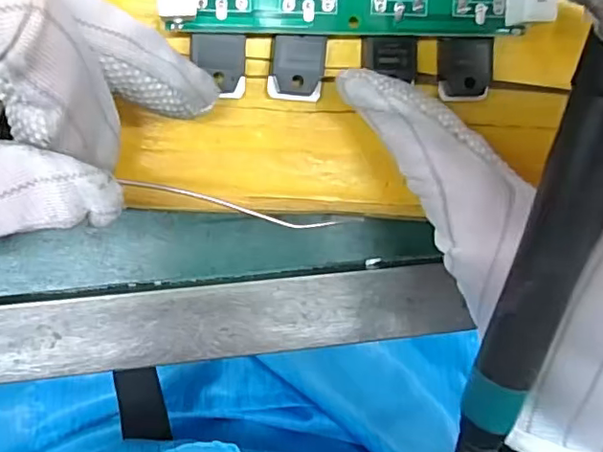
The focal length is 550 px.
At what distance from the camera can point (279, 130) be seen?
0.530 ft

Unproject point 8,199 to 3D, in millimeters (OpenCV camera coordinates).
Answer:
(-57, -5, 100)

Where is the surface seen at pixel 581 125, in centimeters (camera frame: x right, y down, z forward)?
(5.7, -2.1, 12.1)

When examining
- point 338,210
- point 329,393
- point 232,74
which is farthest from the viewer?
point 329,393

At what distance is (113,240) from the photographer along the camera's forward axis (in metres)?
0.169

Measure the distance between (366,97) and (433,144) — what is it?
0.021m

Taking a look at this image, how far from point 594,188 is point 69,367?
0.490 ft

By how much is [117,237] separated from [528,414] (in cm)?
13.5

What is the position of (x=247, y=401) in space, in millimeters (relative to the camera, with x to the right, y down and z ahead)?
(-32, 98, 316)

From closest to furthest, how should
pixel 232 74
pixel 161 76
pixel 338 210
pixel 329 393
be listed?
pixel 161 76 → pixel 232 74 → pixel 338 210 → pixel 329 393

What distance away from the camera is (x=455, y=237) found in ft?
0.506

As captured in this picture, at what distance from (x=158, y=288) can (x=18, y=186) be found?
3.18 inches

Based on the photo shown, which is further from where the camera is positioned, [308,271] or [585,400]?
[308,271]

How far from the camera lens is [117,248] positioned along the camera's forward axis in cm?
17.0

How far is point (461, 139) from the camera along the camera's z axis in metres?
0.147

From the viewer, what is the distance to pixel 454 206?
0.495 feet

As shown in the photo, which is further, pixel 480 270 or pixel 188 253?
pixel 188 253

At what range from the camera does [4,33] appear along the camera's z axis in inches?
3.23

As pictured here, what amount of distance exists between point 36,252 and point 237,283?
65 mm

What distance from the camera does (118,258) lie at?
17.0cm

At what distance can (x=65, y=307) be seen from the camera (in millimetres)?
164

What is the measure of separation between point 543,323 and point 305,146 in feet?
0.250

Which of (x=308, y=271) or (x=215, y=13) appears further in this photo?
(x=308, y=271)
